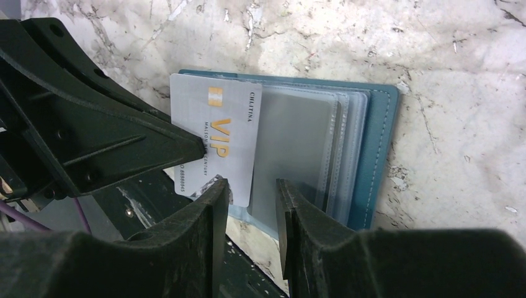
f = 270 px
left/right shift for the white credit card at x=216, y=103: 22 mm left.
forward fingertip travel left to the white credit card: 43 mm.
